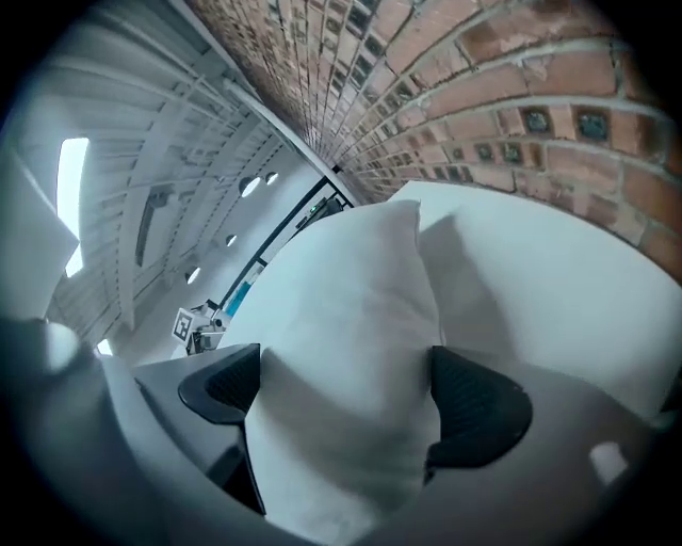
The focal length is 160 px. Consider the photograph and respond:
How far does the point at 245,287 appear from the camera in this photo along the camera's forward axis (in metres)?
1.529

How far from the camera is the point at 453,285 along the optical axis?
22.6 centimetres

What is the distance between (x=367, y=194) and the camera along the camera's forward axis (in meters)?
1.625

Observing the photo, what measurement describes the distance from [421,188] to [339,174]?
1.781 meters

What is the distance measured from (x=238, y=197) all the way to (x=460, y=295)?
6021mm

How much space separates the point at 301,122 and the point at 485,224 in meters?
1.748

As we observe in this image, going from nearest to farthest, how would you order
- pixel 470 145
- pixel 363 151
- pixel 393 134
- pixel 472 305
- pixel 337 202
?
1. pixel 472 305
2. pixel 470 145
3. pixel 393 134
4. pixel 363 151
5. pixel 337 202

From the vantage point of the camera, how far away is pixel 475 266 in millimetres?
214

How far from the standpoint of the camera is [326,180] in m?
1.725

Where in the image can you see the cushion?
[351,310]

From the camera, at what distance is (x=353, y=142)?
74.8 cm

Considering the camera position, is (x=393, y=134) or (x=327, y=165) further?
(x=327, y=165)

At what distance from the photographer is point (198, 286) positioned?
14.782 feet

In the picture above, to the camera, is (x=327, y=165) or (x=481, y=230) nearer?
(x=481, y=230)

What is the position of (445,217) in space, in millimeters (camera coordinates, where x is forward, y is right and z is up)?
(331, 242, 122)

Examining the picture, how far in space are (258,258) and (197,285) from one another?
184.45 inches

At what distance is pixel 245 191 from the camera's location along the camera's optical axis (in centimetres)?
273.4

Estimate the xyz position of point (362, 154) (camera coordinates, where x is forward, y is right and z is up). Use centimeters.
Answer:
(78.9, 11.1, 64.5)
